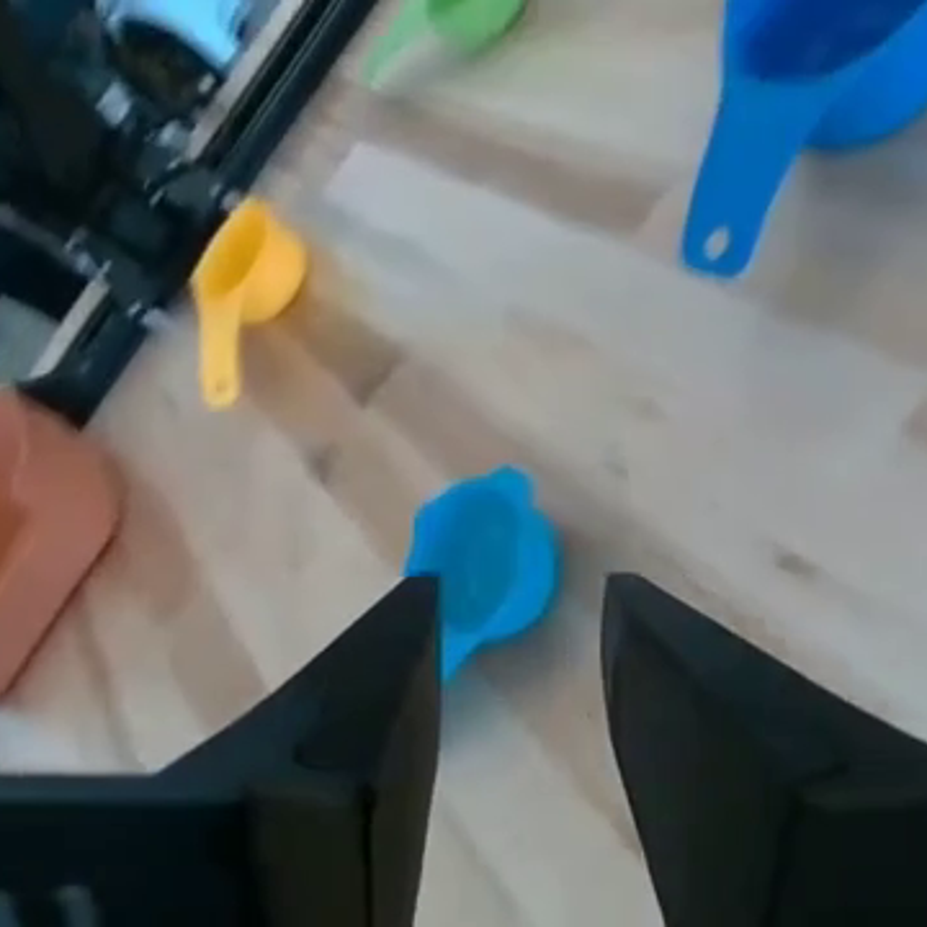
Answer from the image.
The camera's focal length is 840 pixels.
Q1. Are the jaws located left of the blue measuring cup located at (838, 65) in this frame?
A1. Yep.

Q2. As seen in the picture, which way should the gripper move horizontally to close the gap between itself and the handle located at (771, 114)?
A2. Right.

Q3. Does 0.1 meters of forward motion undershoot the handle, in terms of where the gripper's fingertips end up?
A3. Yep.

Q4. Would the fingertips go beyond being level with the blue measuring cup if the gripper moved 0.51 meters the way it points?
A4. Yep.

